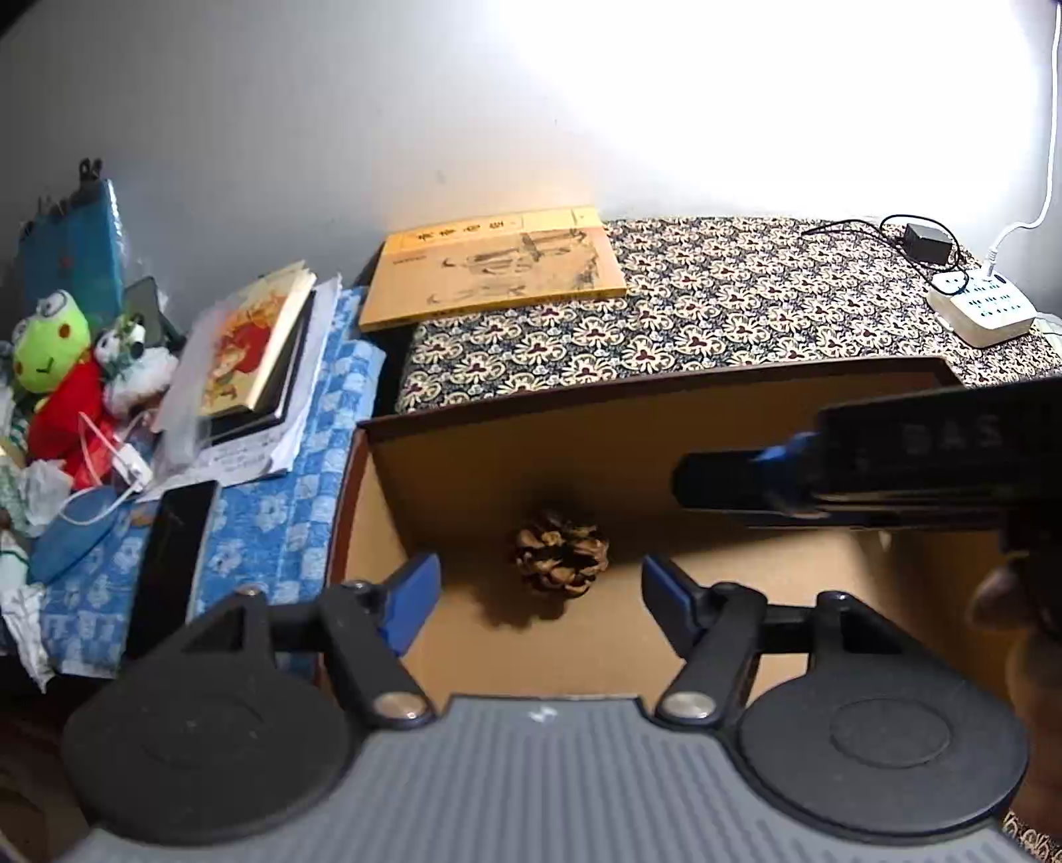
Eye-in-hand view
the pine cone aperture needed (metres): 0.047
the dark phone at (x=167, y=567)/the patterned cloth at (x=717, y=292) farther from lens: patterned cloth
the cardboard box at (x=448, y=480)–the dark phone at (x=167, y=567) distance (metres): 0.263
